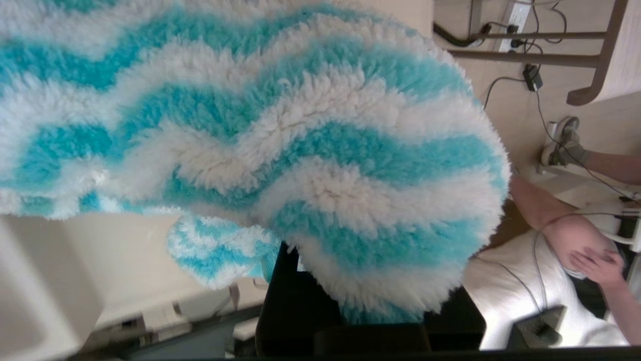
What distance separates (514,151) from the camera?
153.6 centimetres
